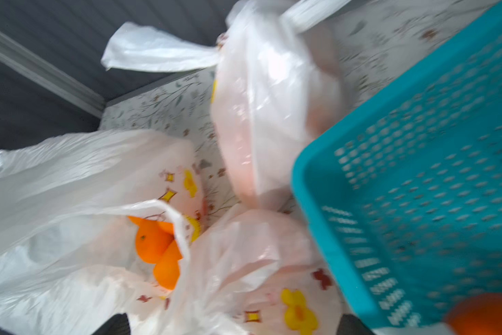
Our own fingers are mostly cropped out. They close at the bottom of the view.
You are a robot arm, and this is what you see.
Measured from the fingertips, the bag at x=278, y=98 is 19.2 cm away.
The lateral move that lines the hand up with the teal basket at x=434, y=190 is 20.8 cm to the right.
The teal basket has a depth from the camera of 24.3 cm.
